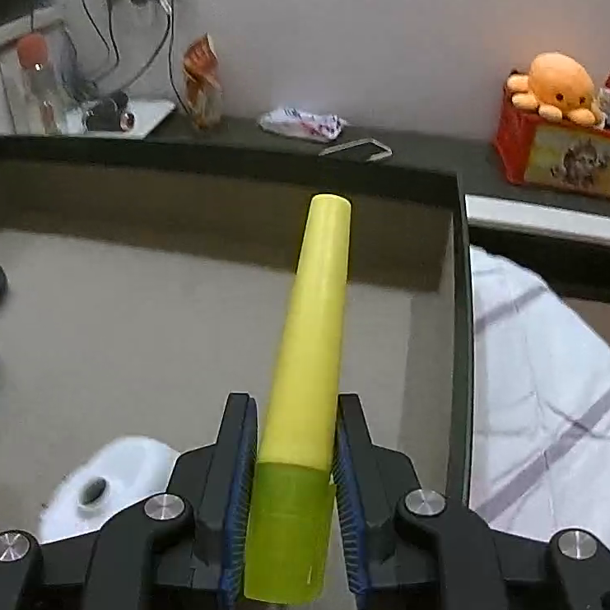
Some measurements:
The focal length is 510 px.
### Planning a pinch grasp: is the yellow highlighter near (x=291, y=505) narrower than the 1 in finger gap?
Yes

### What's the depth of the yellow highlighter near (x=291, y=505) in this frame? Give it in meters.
0.095 m

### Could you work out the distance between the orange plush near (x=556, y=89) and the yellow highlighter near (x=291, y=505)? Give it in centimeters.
98.6 cm

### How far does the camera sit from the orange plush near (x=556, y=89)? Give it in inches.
32.6 in

